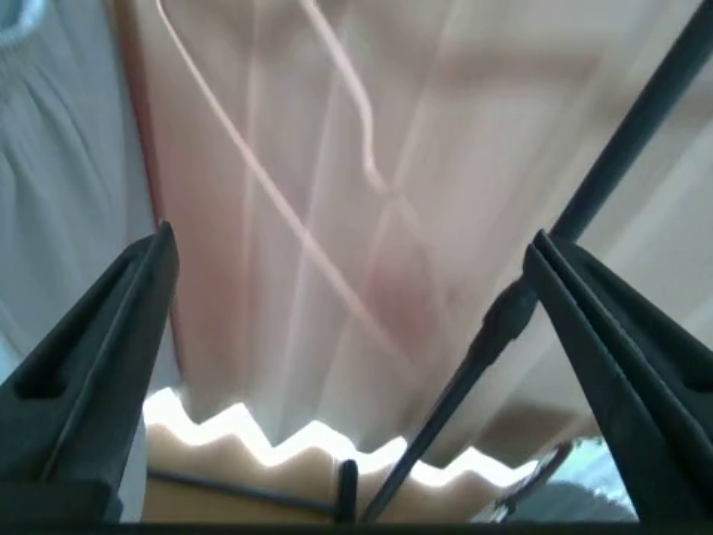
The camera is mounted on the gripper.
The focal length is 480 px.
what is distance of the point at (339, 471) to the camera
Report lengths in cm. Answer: That's 105.6 cm.
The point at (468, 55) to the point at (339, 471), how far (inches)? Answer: About 35.0 in, straight-line.
